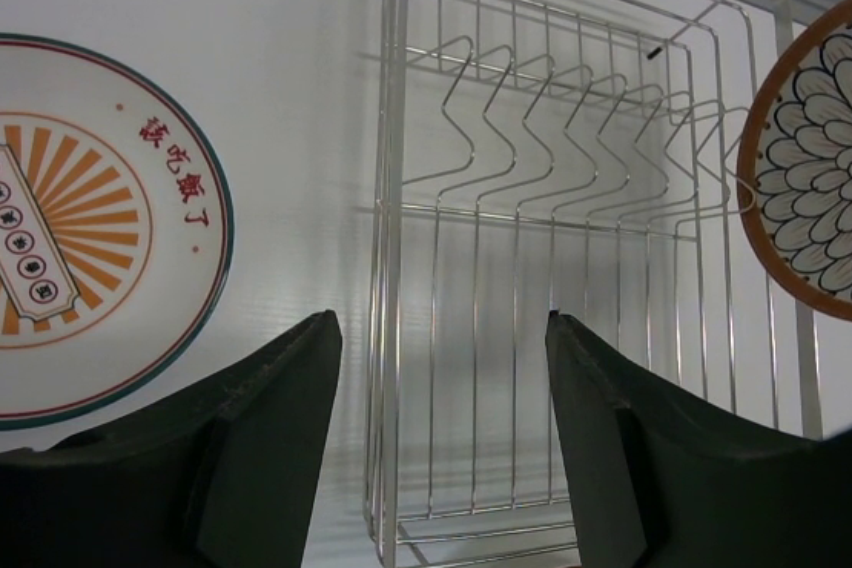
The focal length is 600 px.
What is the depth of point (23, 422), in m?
0.296
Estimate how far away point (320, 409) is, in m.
0.131
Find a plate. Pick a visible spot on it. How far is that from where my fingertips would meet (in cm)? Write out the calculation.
Where the fingertips would meet: at (439, 325), depth ≈ 14.9 cm
Plate: at (100, 204), depth ≈ 32.5 cm
Ahead = object depth - fingertip depth = 32.5 - 14.9 = 17.6 cm
Right of the fingertips ≈ -19.3 cm
Down from the fingertips ≈ -4.3 cm
Distance = sqrt(ahead^2 + right^2 + down^2) = sqrt(17.6^2 + (-19.3)^2 + (-4.3)^2) = 26.5 cm
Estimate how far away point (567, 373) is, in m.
0.117
